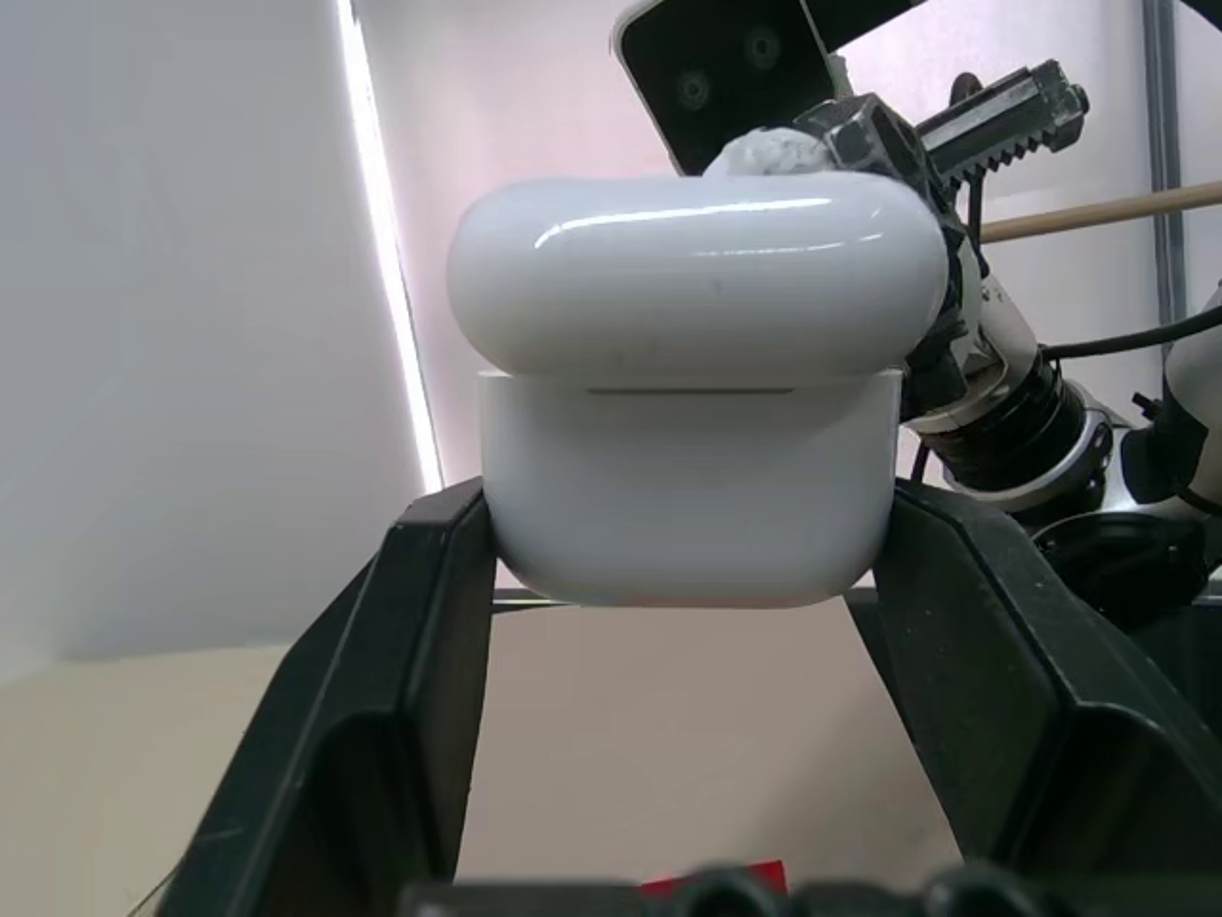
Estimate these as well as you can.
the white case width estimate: 1.9 inches
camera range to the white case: 3.4 inches
